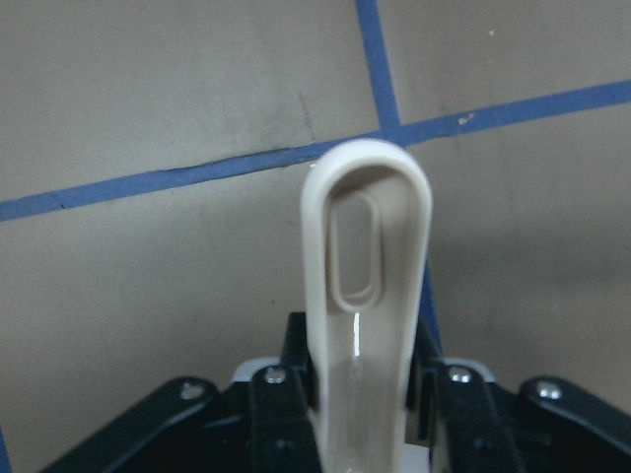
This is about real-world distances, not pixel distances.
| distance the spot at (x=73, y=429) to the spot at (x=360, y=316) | 17.8 cm |
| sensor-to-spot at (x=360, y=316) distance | 14.9 cm |
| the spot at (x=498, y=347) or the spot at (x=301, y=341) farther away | the spot at (x=498, y=347) |
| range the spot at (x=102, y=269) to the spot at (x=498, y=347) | 19.9 cm |
